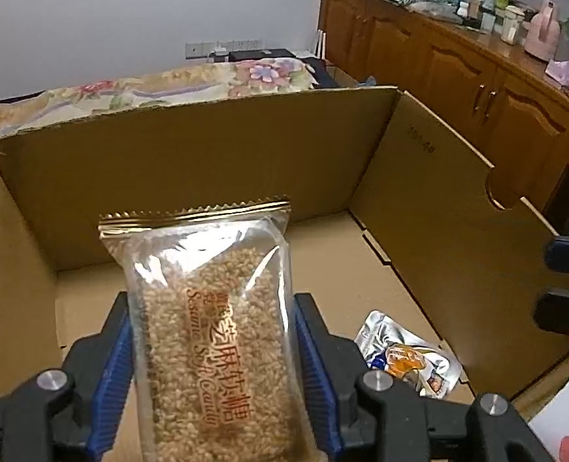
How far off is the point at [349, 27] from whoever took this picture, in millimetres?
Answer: 1832 mm
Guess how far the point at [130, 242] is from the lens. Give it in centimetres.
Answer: 11.2 cm
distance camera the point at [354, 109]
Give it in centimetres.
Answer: 29.4 cm
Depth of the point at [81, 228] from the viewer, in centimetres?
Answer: 25.7 cm
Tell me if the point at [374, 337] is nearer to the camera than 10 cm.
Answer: Nope
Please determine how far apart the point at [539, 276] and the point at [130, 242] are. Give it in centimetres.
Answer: 23.1 cm
